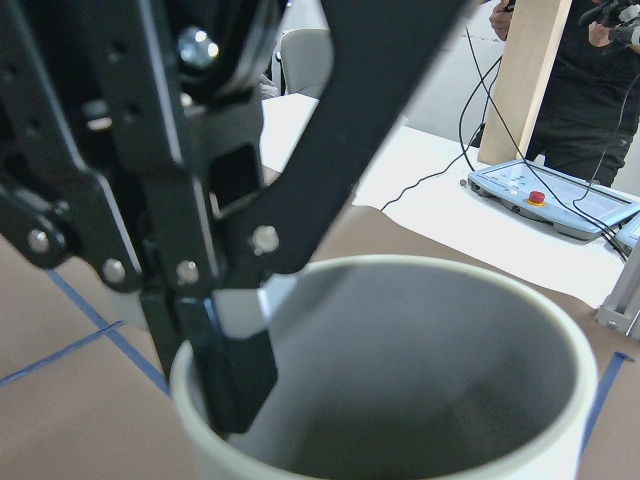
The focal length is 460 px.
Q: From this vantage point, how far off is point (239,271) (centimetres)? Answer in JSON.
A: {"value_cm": 9.9}
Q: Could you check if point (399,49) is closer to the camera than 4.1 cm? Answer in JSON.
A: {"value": false}
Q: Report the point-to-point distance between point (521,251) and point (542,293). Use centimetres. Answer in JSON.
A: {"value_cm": 30.1}
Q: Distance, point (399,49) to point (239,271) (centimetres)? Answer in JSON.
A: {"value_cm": 5.5}
